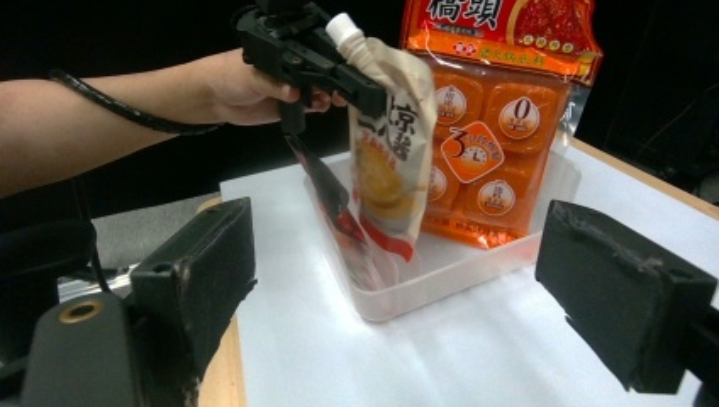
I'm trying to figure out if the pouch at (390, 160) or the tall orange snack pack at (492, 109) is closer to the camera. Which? The pouch.
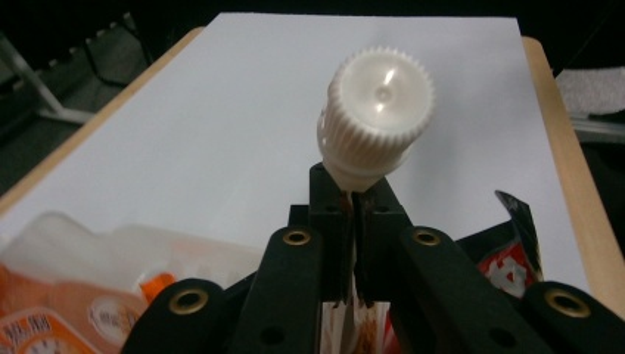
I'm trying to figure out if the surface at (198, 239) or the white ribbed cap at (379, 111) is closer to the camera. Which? The white ribbed cap at (379, 111).
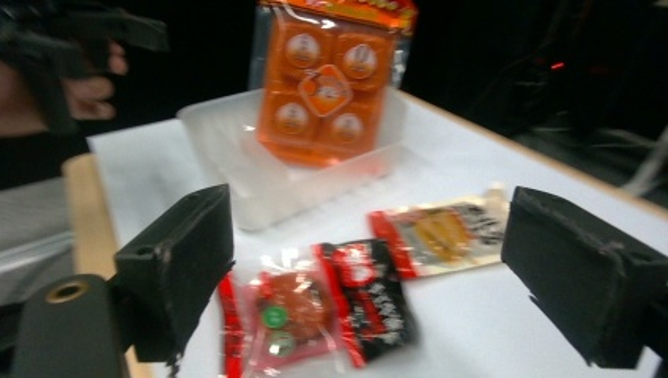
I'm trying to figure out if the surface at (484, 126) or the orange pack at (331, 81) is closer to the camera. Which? The orange pack at (331, 81).
